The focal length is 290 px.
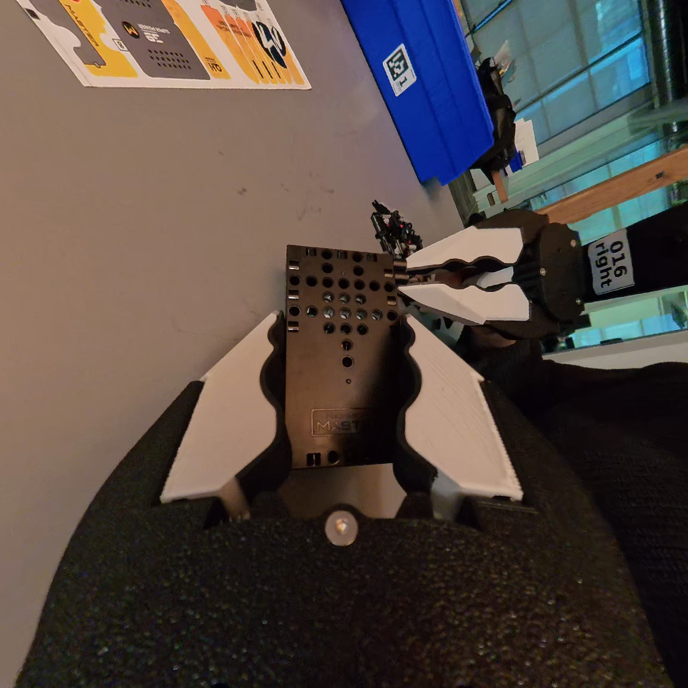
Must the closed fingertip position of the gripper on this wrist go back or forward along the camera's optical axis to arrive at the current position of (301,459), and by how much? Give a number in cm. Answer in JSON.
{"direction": "back", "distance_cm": 3.8}

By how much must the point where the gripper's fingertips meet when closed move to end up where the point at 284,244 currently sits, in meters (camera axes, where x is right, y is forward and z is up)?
(-0.035, 0.020, 0.045)

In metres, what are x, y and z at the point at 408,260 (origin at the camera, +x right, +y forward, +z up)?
(0.039, 0.174, 0.050)

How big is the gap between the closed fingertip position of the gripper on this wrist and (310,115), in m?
0.188

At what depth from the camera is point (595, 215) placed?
4.944 metres

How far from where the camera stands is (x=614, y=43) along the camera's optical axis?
178.17 inches

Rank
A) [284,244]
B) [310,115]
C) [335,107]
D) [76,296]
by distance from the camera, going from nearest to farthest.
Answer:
1. [76,296]
2. [284,244]
3. [310,115]
4. [335,107]

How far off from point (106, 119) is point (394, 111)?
0.401 metres

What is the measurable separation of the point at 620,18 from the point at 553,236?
758.9cm

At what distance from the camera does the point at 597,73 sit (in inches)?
187.20

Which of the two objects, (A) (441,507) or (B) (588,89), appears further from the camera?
(B) (588,89)

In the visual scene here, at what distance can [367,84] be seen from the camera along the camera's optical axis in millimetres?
358

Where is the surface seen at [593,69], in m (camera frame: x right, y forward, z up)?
(4.110, 4.747, 4.517)

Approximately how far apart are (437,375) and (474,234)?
0.440ft

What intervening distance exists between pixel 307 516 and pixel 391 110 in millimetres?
485

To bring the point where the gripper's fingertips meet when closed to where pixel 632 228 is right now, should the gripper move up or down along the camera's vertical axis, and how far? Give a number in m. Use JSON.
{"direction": "up", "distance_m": 0.060}

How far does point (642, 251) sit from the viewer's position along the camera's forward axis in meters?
0.179

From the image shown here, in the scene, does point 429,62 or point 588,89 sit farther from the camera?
point 588,89

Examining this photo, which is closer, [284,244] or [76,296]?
[76,296]

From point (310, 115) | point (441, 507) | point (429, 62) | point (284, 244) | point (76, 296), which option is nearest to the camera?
point (441, 507)

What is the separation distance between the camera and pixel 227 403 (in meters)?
0.083

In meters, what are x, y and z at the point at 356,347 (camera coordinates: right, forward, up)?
(0.006, 0.134, -0.001)

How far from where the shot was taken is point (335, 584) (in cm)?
4.5

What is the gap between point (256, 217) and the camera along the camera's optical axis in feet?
0.524

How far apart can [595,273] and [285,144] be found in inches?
9.51

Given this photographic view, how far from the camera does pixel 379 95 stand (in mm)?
382

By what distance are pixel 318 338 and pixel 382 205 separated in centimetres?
21.6
